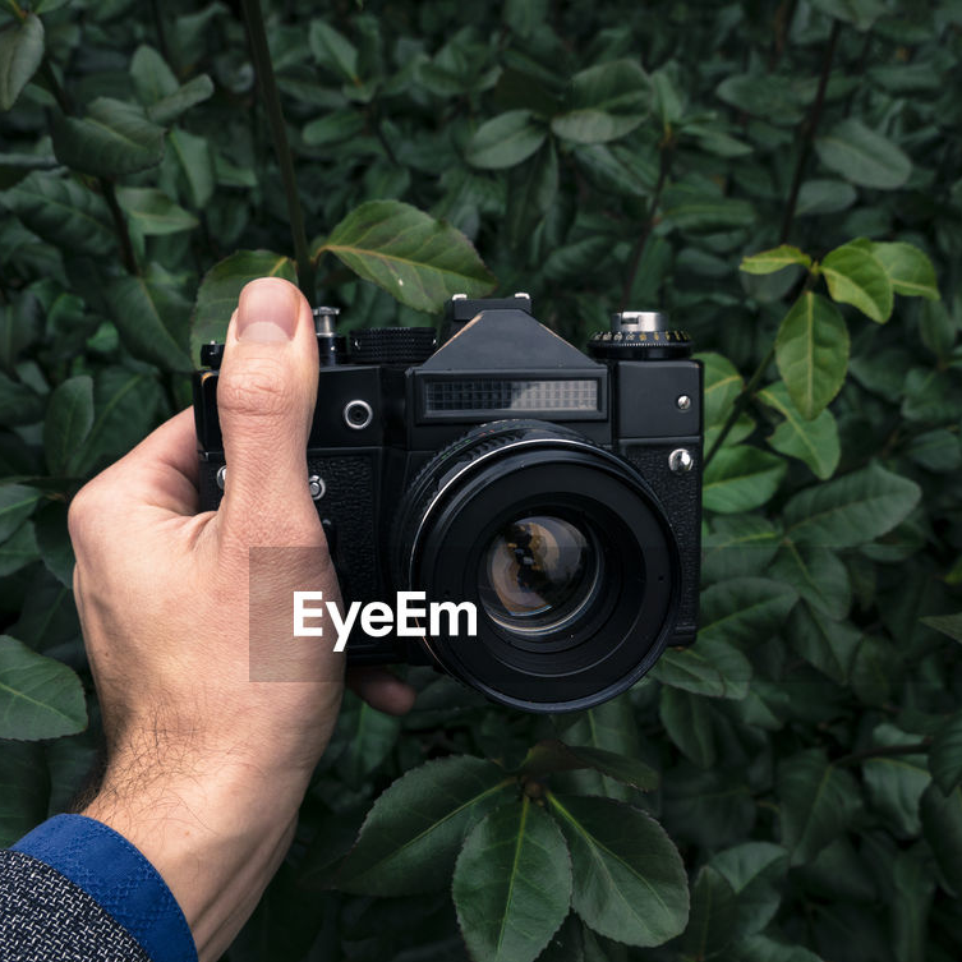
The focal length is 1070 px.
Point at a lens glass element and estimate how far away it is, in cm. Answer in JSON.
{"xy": [539, 574], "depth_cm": 29.6}
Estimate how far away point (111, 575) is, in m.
0.278
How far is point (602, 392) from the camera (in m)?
0.295
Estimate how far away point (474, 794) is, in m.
0.268
